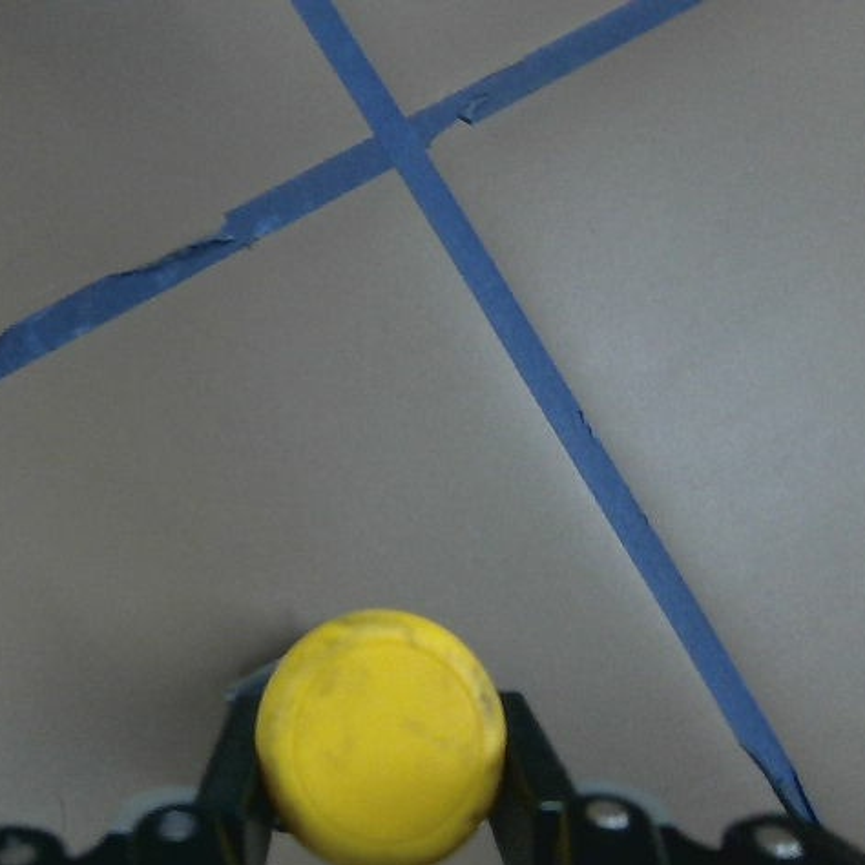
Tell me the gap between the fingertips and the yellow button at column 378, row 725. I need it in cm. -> About 2.7 cm from the yellow button at column 378, row 725.
